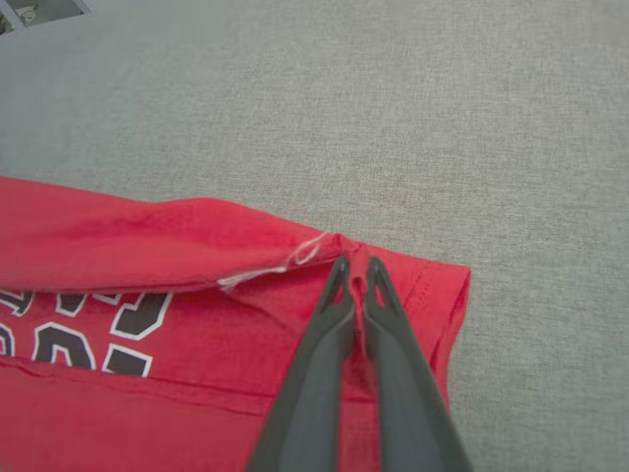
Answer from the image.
1. How far is the point at (90,287) from where the picture was taken in cm? Return JSON.
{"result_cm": 17.9}
2. Depth of the point at (302,54) from the viewer in cm? Return JSON.
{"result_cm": 24.4}
3. Where along the depth axis is the point at (313,227), counting from the camera in cm? Return JSON.
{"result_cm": 17.3}
4. Which one is closer up, the point at (423,307) or the point at (394,236)? Return JSON.
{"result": "point at (423,307)"}
5. How far does the point at (609,46) lie from the point of view of this shot in cm? Return JSON.
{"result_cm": 18.2}
6. Find the real distance, not the image one, between the point at (90,287) and the point at (609,46). Measure in cm. Return JSON.
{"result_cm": 34.1}
